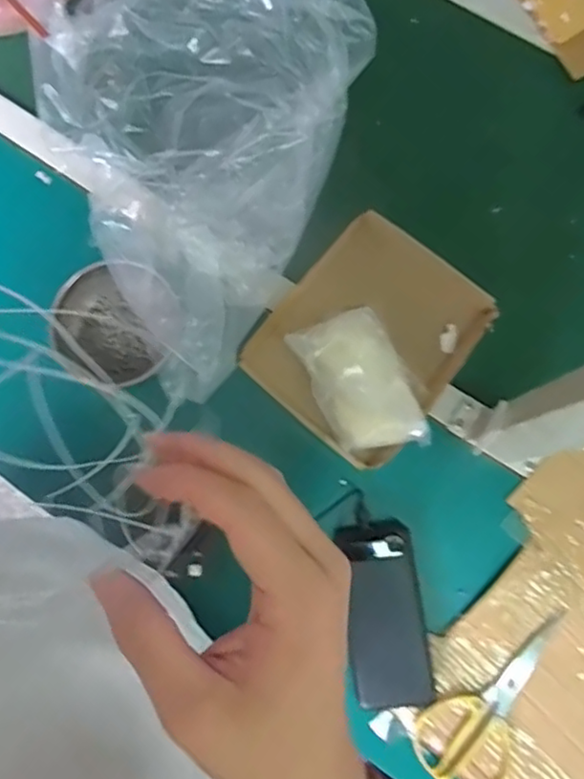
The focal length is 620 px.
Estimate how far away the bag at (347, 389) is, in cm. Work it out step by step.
Endpoints: (328, 318), (395, 446)
Physical size ≈ 14.3 cm
Size in the image = √((395 - 328)² + (446 - 318)²) = 144 px
Depth = focal length × physical size / size in the image = 620 × 14.3 / 144 = 61.6 cm
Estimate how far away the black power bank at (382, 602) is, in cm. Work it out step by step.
Endpoints: (370, 520), (396, 708)
Physical size ≈ 17.7 cm
Size in the image = √((396 - 370)² + (708 - 520)²) = 190 px
Depth = focal length × physical size / size in the image = 620 × 17.7 / 190 = 57.8 cm
